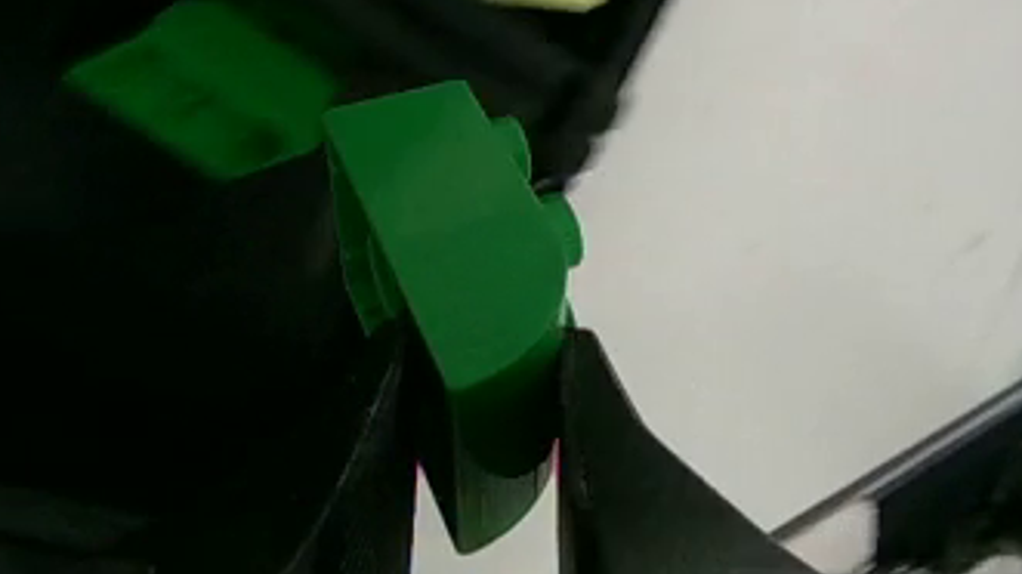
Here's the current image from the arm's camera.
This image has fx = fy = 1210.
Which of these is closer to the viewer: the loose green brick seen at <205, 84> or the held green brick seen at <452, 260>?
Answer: held green brick
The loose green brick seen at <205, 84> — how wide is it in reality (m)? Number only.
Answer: 0.045
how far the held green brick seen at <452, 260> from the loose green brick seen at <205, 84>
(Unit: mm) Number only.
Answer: 145
